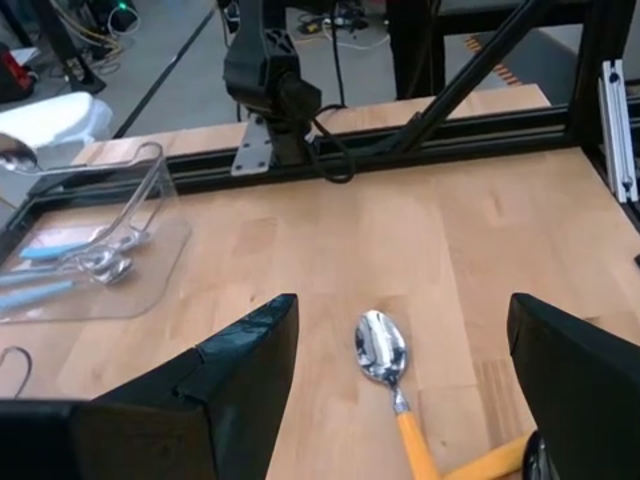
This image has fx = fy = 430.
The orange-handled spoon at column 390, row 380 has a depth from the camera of 13 inches.
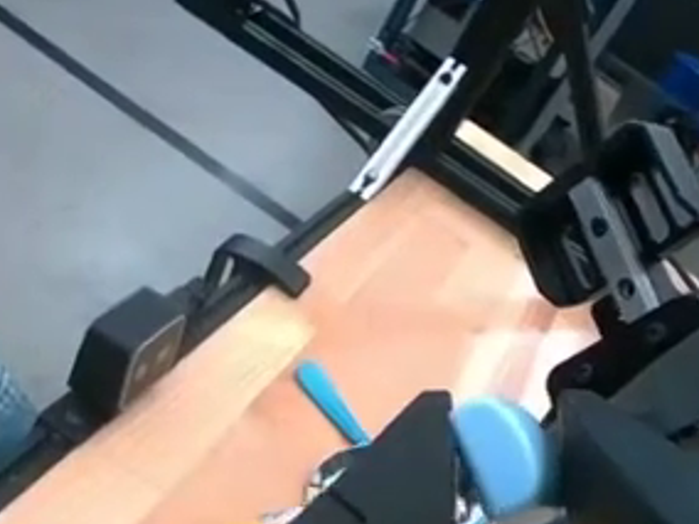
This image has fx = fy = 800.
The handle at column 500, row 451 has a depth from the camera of 4 inches.
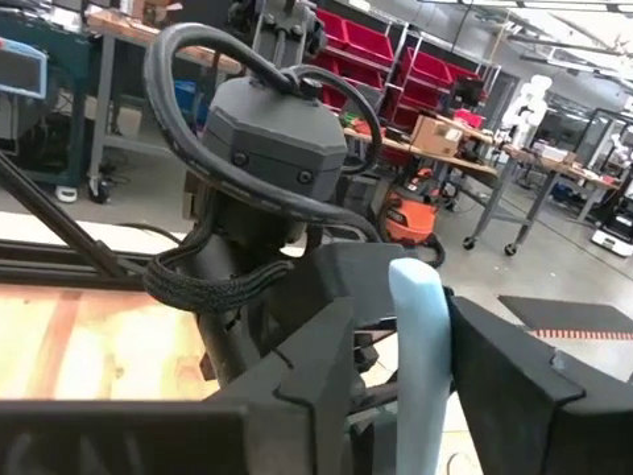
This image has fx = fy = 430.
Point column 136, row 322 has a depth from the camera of 22 inches.
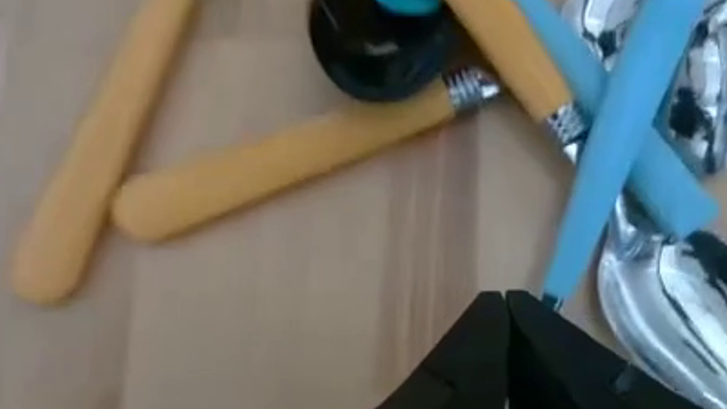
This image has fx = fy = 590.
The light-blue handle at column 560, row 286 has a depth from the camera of 6 inches.
